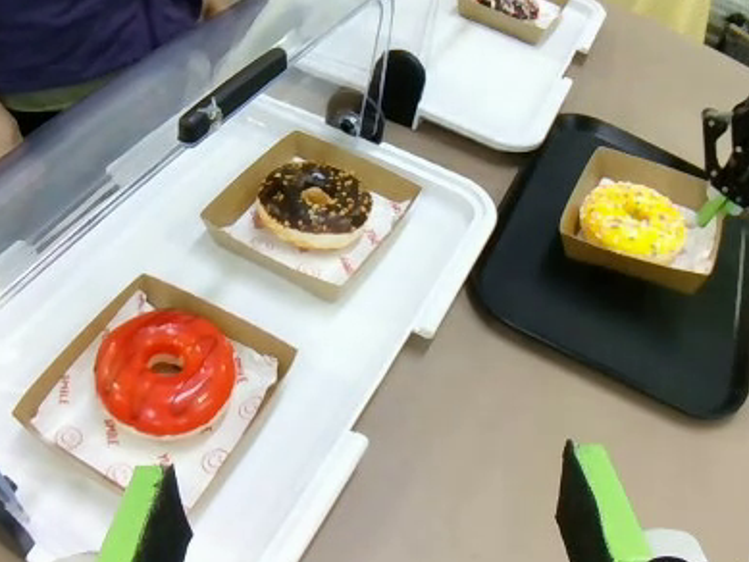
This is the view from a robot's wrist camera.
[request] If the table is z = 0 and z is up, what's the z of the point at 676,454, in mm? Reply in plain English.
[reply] Relative to the table, the height of the point at 676,454 is 0 millimeters.
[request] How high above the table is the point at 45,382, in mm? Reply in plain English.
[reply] Relative to the table, the height of the point at 45,382 is 24 millimeters.
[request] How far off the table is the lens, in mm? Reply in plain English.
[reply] The lens's height over the table is 412 millimeters.
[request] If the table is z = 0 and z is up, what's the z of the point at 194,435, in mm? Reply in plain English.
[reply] The point at 194,435 is 16 millimeters above the table.
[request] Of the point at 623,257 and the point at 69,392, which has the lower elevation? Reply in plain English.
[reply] Of the point at 623,257 and the point at 69,392, the point at 69,392 is lower.
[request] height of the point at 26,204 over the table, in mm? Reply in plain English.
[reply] Relative to the table, the height of the point at 26,204 is 169 millimeters.
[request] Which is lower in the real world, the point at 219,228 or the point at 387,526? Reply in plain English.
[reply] Of the point at 219,228 and the point at 387,526, the point at 387,526 is lower.
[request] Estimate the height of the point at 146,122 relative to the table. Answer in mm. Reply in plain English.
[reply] Relative to the table, the height of the point at 146,122 is 174 millimeters.
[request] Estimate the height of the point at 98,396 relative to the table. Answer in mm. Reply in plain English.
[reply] Relative to the table, the height of the point at 98,396 is 18 millimeters.
